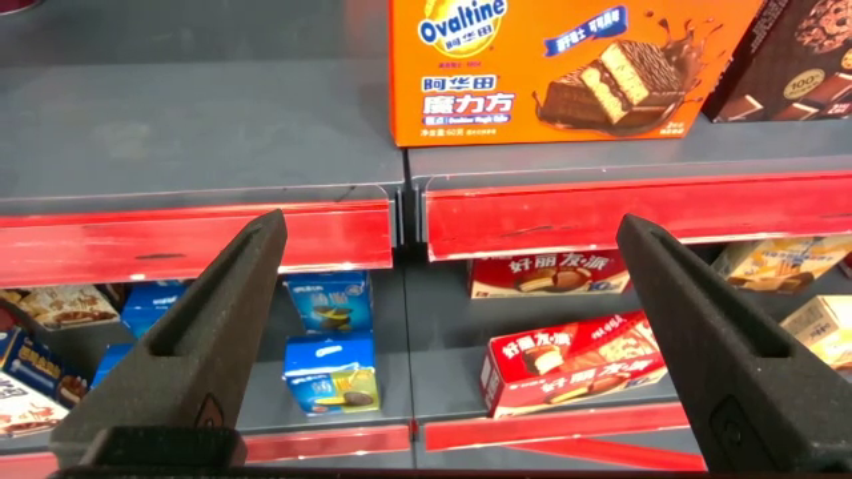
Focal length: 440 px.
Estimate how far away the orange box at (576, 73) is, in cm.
23.1
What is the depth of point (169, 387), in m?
0.070
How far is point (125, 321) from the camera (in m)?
0.506
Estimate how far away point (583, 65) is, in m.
0.219
